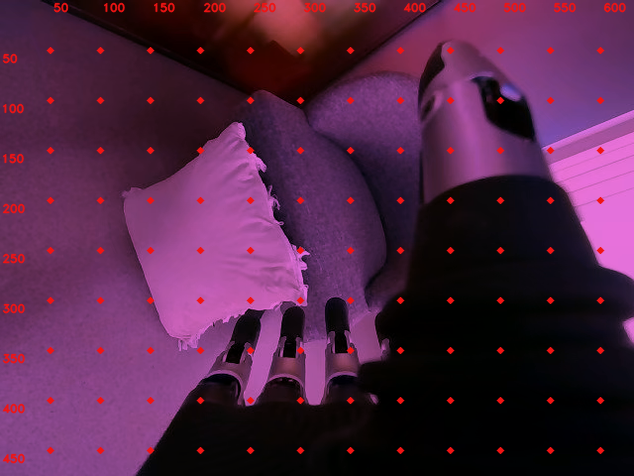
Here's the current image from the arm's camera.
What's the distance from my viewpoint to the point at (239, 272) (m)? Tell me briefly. 0.606 m, roughly.
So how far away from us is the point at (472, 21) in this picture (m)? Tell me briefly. It's roughly 1.151 m from the lens.
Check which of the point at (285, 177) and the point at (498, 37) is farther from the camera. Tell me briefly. I'd go with the point at (498, 37).
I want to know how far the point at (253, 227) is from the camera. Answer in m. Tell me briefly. It's about 0.598 m away.
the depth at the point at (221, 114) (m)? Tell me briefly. Estimated at 1.108 m.
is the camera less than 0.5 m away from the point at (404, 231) nope
